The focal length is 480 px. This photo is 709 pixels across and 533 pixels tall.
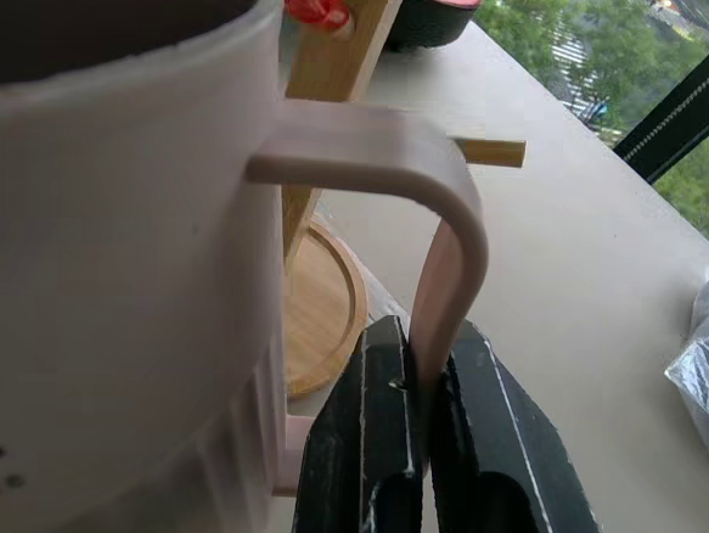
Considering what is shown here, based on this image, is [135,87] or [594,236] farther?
[594,236]

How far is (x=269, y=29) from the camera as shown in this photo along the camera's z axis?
0.195 ft

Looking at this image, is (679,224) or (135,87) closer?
(135,87)

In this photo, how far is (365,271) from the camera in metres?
0.310

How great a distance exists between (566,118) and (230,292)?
0.583m

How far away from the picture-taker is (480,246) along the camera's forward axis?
6.0 cm

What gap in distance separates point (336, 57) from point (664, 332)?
36.3 cm

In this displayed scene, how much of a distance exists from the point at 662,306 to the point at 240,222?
43.9cm

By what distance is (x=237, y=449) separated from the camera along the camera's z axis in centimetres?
9.0

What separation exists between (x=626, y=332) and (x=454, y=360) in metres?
0.356

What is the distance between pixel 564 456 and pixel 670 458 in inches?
12.39

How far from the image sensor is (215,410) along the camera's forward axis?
79 mm

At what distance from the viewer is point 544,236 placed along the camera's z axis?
15.92 inches

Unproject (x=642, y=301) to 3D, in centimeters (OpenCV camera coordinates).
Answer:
(24.3, 2.9, 39.7)

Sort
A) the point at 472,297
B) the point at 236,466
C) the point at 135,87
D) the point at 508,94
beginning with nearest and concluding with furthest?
1. the point at 135,87
2. the point at 472,297
3. the point at 236,466
4. the point at 508,94

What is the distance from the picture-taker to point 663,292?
41.5 centimetres

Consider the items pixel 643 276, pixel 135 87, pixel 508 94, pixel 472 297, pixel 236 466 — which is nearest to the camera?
pixel 135 87

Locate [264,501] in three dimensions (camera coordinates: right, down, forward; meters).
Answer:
(-0.022, 0.056, 0.113)

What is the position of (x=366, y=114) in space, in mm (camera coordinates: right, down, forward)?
(2, -22, 69)

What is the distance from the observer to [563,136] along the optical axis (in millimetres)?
528

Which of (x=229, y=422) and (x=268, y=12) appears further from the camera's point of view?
(x=229, y=422)

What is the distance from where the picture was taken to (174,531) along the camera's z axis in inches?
3.49

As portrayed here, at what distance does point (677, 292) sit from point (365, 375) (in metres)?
0.455
